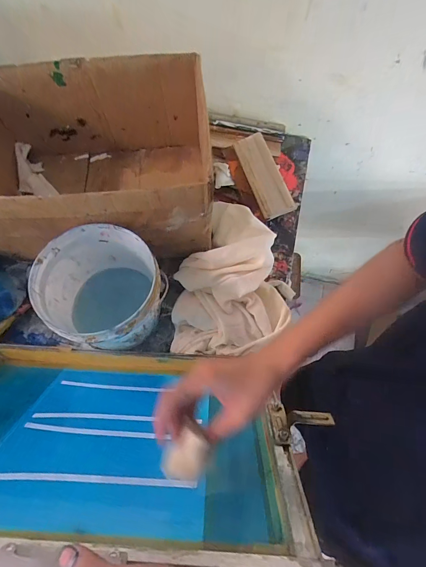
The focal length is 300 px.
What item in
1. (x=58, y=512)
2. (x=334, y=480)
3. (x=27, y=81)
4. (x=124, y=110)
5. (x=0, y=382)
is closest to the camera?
(x=58, y=512)

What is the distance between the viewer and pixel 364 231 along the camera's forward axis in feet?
4.111

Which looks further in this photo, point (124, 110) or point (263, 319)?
point (124, 110)

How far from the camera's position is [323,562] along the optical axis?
282mm

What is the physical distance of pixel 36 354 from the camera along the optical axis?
627 millimetres

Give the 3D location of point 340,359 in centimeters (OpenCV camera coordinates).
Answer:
(21.4, 12.8, 50.0)

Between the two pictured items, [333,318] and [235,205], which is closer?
[333,318]

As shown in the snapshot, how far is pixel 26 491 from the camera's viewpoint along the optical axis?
0.358m

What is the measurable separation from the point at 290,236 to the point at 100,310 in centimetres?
52.6

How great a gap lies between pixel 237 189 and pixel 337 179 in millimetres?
447

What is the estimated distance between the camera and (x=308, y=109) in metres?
0.845

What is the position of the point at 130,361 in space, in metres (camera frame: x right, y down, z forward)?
(-0.172, 0.163, 0.620)

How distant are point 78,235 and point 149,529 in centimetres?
47.5

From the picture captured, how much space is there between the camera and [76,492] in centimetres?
36.1

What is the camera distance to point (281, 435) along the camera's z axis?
1.387ft

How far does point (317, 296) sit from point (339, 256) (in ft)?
0.957

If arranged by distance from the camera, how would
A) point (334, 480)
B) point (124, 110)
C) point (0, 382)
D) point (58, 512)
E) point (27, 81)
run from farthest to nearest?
point (124, 110) > point (27, 81) > point (0, 382) > point (334, 480) > point (58, 512)

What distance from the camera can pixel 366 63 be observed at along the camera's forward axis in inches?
27.58

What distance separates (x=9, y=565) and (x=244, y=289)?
0.494 meters

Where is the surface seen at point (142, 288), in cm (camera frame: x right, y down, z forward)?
(-17.3, 1.3, 73.0)

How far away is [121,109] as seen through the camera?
0.779 meters

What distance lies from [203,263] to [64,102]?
539 millimetres
